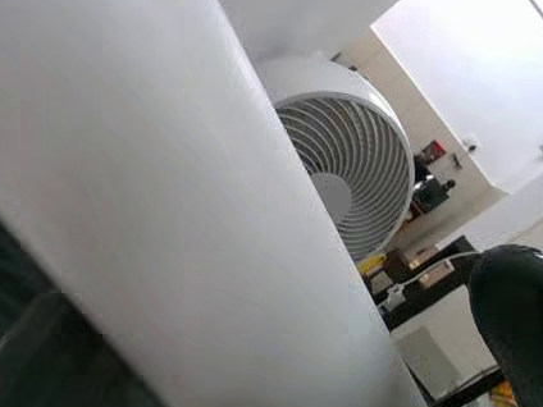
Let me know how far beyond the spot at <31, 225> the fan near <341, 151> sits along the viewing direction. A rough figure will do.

586 mm

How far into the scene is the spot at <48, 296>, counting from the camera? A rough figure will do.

70 mm

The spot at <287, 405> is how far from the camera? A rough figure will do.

71 mm

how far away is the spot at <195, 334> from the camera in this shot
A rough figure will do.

66 mm

